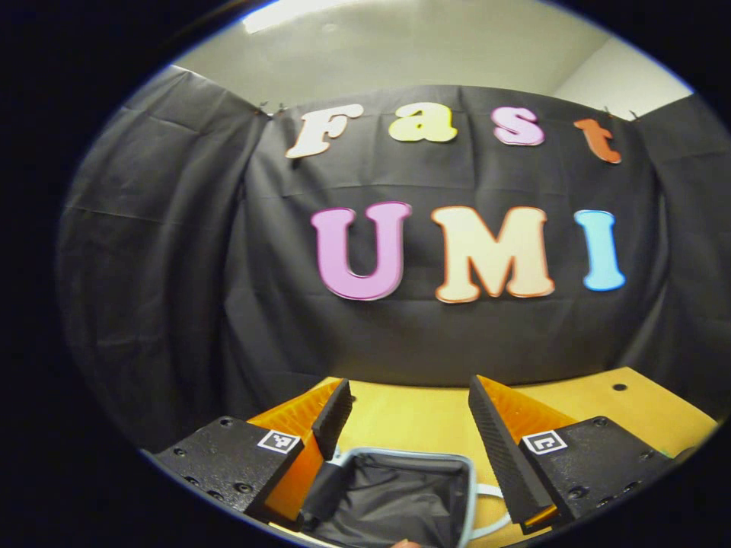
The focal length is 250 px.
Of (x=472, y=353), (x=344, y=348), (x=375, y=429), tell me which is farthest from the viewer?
(x=344, y=348)

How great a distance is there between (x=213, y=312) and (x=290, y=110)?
1011 millimetres

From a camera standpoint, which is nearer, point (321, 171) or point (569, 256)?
point (569, 256)

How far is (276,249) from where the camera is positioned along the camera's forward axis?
0.788 meters

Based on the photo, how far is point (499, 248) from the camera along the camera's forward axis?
1.804 feet

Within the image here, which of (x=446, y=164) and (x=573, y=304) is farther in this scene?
(x=446, y=164)

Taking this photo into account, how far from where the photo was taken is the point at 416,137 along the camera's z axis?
657mm

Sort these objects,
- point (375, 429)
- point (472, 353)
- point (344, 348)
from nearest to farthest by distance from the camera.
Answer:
point (375, 429) → point (472, 353) → point (344, 348)

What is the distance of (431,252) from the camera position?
0.613 metres

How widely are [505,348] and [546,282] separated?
235 mm

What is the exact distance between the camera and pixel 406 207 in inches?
24.77

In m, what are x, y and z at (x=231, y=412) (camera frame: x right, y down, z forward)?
(-0.543, 0.570, 0.678)

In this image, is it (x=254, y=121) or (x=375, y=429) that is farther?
(x=254, y=121)

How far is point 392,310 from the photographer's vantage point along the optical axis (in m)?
0.657

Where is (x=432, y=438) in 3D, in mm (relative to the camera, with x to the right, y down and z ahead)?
(117, 391, 384)

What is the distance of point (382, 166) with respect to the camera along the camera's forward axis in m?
0.673

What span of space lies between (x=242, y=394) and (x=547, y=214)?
49.11 inches

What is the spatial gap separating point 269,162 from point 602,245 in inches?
47.12

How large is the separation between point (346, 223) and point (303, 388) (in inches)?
26.16

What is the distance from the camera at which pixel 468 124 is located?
0.591 m

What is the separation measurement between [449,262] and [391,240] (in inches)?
6.63

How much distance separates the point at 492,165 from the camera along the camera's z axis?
57.1 centimetres

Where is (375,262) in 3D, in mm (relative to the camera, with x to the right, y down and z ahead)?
(27, -34, 663)
